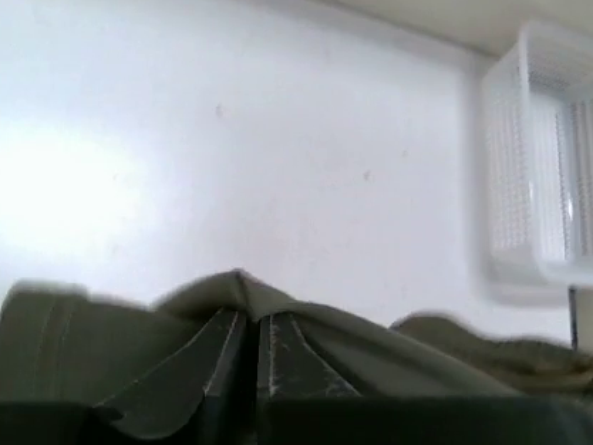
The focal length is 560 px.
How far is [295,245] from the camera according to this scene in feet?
2.07

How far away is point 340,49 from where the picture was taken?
0.70 metres

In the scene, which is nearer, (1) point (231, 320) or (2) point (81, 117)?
(1) point (231, 320)

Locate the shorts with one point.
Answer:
(442, 364)

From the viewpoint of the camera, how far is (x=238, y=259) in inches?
23.47

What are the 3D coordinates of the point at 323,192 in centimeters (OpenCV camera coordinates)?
(3.1, -3.5, 66.2)

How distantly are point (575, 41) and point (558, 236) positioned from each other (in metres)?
0.28

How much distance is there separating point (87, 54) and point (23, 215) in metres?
0.17

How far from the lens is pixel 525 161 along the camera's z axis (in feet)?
2.47

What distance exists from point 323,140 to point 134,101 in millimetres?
225

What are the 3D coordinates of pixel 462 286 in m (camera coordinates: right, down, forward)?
(0.222, 0.086, 0.751)

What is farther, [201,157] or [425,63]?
[425,63]

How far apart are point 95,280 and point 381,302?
1.108ft

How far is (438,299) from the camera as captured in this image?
727mm

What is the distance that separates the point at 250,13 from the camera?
64.8 cm

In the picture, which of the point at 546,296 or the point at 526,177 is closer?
the point at 526,177

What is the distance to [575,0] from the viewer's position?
720 millimetres

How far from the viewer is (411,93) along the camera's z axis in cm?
75.4
